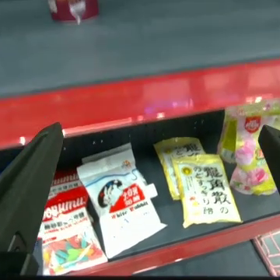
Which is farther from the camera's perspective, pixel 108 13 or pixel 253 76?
pixel 108 13

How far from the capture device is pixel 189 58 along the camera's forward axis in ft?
0.83

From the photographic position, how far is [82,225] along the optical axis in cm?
53.6

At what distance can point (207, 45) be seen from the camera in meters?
0.28

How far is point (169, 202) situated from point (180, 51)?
420mm

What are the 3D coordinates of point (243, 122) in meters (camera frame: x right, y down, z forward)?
(0.221, -0.037, 0.542)

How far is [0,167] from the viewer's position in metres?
0.65

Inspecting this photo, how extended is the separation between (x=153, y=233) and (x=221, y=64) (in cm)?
41.5

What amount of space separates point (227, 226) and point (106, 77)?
1.566 ft

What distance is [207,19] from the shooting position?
13.32 inches

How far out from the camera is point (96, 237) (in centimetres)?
53.4

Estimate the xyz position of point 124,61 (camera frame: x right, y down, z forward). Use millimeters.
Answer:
(-15, -78, 253)

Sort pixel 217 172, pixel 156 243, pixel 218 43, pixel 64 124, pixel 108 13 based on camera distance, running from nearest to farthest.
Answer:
pixel 64 124
pixel 218 43
pixel 108 13
pixel 156 243
pixel 217 172

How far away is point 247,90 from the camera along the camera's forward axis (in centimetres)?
25.9

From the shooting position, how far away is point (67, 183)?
626mm

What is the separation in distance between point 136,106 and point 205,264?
833 millimetres

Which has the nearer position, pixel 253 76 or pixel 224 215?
pixel 253 76

